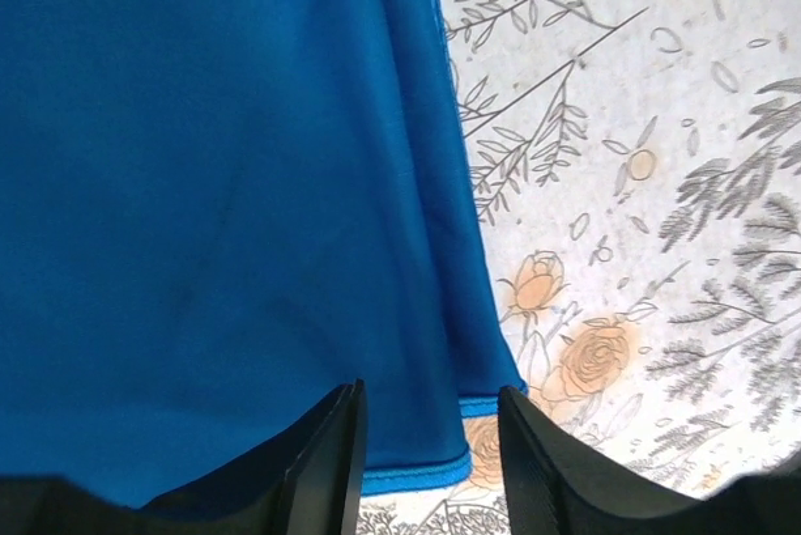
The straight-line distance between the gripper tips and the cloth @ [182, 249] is 7.0 centimetres.
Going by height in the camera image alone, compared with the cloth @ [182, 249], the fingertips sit lower.
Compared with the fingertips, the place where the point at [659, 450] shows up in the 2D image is lower.
